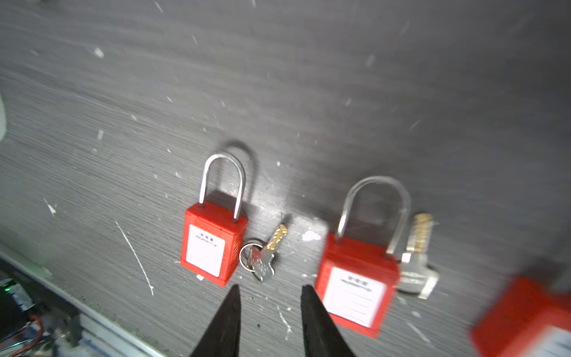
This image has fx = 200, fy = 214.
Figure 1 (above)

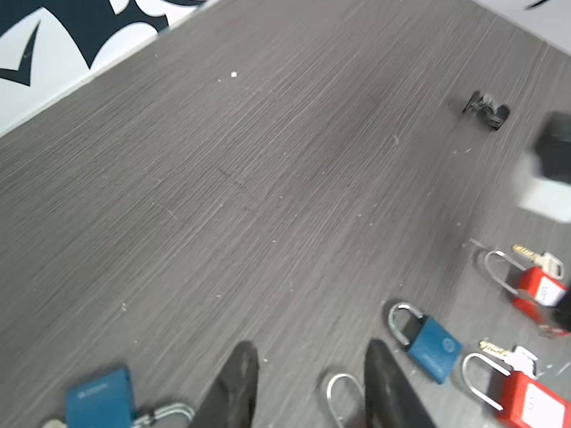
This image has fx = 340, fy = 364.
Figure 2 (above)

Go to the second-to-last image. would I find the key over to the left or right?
right
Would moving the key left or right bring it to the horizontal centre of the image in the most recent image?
left
